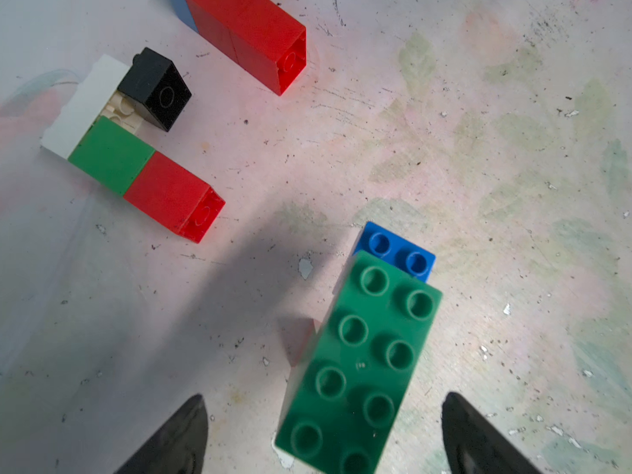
Edge to edge, how wide is the green square at pixel x=110, y=155? Roughly is fine. Write numbers in words.

Four centimetres

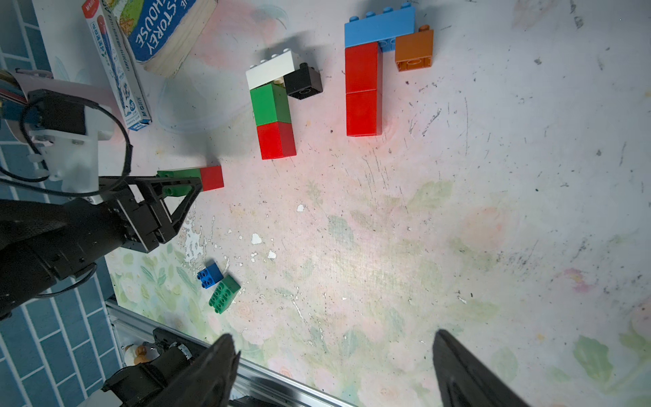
Edge to edge, how wide is the green oblong brick at pixel x=270, y=100? Roughly is fine. Write numbers in words.

Four centimetres

